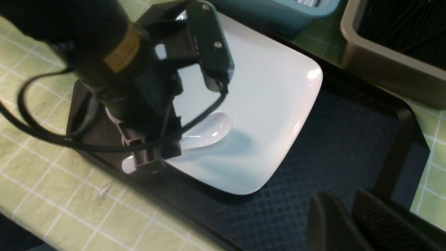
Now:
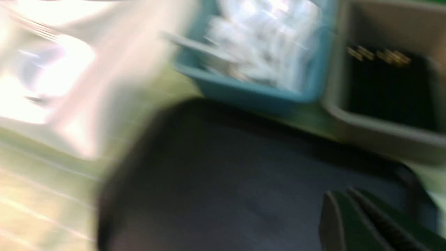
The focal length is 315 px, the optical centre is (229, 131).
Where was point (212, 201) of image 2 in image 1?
hidden
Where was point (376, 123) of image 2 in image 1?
[392, 52]
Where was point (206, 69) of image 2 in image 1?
out of view
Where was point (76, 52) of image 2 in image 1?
out of view
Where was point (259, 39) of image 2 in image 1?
out of view
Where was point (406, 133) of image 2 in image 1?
[420, 68]
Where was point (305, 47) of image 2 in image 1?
out of view
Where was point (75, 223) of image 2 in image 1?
[54, 114]
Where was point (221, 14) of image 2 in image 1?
out of view
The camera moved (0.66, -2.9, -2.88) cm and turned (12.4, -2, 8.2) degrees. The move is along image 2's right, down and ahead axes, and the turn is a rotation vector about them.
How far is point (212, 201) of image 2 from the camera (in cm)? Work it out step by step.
In image 1: hidden, so can't triangulate
Depth by eye: about 46.3 cm
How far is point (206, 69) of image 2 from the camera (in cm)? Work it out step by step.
In image 1: out of view, so can't triangulate
Depth by eye: about 55.7 cm
